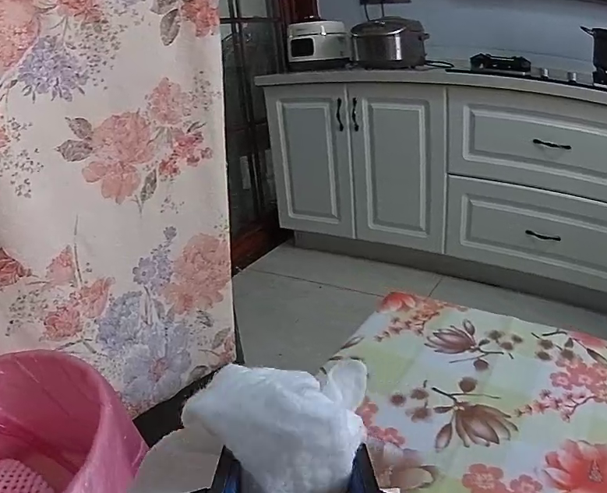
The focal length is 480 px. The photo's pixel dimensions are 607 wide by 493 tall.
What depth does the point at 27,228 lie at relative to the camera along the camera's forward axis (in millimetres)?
450

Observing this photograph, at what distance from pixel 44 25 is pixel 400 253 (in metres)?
1.656

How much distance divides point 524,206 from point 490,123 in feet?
1.015

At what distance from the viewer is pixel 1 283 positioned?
0.441m

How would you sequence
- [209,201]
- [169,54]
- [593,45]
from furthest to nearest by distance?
[593,45] → [209,201] → [169,54]

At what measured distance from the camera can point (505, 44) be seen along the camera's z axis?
5.980 feet

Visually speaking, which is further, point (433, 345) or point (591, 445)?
point (433, 345)

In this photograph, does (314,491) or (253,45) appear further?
(253,45)

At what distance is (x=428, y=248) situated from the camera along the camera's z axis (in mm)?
1834

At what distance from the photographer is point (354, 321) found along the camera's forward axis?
1.615 meters

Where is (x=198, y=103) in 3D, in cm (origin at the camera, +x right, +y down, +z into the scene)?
(-14.5, -20.6, 65.1)

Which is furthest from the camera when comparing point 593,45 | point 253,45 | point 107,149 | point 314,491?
point 253,45

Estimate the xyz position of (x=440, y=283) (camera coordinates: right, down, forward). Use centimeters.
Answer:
(52.5, 13.2, 179.3)

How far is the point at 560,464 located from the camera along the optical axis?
297 millimetres

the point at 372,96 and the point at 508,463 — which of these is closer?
the point at 508,463

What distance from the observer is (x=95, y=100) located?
51.8 cm

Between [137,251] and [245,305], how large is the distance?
1216mm

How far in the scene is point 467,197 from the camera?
1.667 meters

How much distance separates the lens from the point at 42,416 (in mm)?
386

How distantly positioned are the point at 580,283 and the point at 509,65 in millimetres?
830

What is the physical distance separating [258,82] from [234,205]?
594 mm

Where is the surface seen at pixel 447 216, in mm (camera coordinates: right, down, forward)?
(533, -126, 1741)

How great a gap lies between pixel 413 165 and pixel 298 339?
0.763 m
